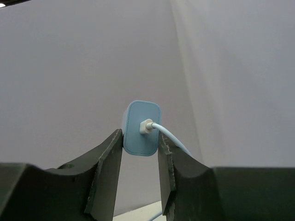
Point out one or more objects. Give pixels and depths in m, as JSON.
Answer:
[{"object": "plug", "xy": [142, 124], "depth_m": 0.138}]

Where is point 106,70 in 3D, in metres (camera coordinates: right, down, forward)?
(-0.158, -0.164, 0.697)

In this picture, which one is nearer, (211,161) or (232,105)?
(232,105)

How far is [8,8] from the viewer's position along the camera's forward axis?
595 millimetres

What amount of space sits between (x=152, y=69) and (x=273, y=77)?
438mm

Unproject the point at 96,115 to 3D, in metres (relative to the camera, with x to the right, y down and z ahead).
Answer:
(-0.206, 0.010, 0.726)

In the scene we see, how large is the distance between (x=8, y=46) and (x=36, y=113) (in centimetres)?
24.7

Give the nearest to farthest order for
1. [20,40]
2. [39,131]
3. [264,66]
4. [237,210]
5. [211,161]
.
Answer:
1. [237,210]
2. [264,66]
3. [20,40]
4. [39,131]
5. [211,161]

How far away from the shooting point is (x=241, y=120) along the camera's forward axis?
522 mm

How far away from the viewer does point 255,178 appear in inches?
1.30

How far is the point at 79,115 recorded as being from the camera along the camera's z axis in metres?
0.713

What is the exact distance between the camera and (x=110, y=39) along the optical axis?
0.675m

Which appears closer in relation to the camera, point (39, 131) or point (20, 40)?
point (20, 40)

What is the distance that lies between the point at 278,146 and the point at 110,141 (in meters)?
0.444

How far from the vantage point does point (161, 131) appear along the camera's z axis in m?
0.124

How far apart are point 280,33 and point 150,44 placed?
449 millimetres

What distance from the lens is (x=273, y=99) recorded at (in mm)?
397

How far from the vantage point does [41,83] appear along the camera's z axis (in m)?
0.659
